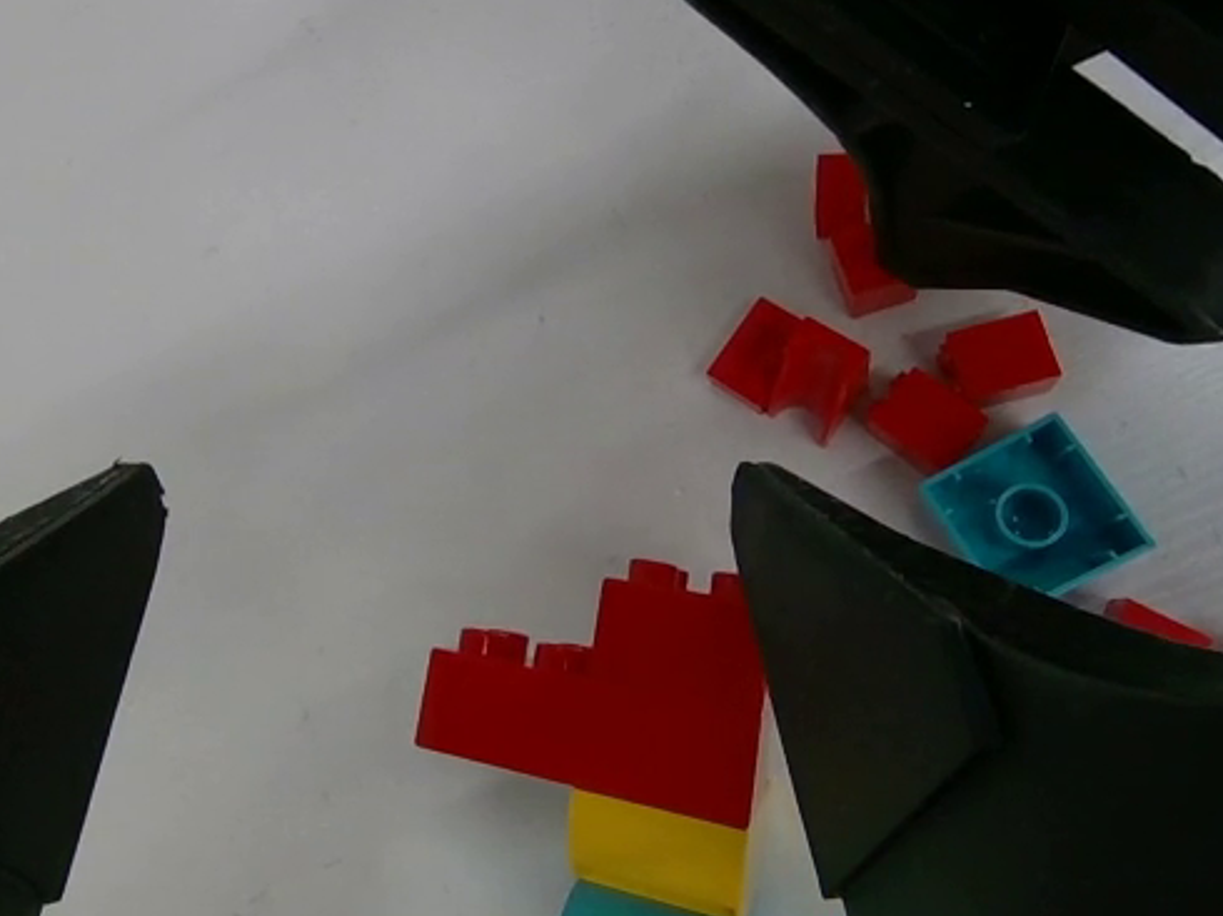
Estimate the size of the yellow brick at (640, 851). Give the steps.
True span ≈ 3.0 cm
Edges: (570, 834), (742, 877)
Span in pixels = √((742 - 570)² + (877 - 834)²) = 177 px
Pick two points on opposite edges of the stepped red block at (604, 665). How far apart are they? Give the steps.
True span ≈ 3.8 cm
Edges: (580, 788), (622, 580)
Span in pixels = √((622 - 580)² + (788 - 580)²) = 212 px
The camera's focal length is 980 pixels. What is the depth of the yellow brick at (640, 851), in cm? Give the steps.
Depth = focal length × true span / span in pixels = 980 × 3.0 / 177 = 16.6 cm
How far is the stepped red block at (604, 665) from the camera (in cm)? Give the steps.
Depth = focal length × true span / span in pixels = 980 × 3.8 / 212 = 17.6 cm
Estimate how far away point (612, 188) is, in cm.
27.1
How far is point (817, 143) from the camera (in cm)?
25.4
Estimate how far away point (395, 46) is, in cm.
30.9
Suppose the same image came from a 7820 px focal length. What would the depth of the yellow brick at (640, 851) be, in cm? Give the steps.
Depth = focal length × true span / span in pixels = 7820 × 3.0 / 177 = 132.5 cm
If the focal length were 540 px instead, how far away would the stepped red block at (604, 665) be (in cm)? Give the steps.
Depth = focal length × true span / span in pixels = 540 × 3.8 / 212 = 9.7 cm
